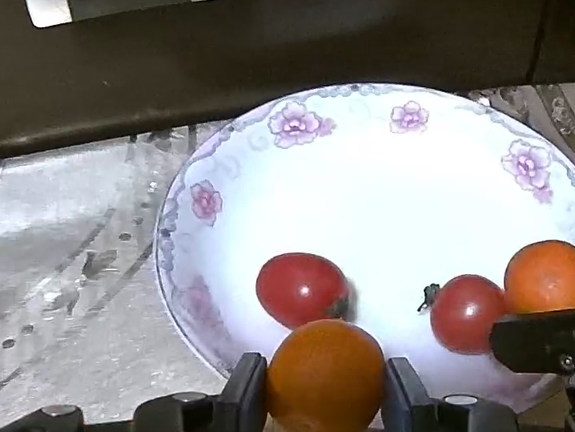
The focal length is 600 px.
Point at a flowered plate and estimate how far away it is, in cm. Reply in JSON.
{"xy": [411, 186], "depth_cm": 27.3}
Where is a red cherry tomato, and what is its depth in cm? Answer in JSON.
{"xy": [300, 288], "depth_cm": 20.6}
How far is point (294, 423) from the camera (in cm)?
13.6
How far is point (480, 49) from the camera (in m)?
0.317
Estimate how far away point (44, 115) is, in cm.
27.6
